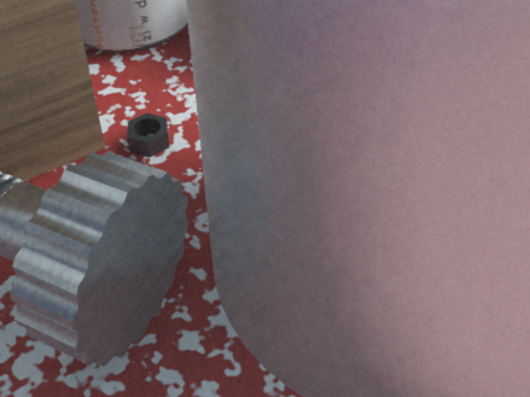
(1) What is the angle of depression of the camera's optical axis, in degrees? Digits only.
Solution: 46
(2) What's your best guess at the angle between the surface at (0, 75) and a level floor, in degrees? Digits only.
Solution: 90
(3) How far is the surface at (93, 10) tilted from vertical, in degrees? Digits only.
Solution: 0
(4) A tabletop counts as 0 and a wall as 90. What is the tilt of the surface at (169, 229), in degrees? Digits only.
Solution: 90
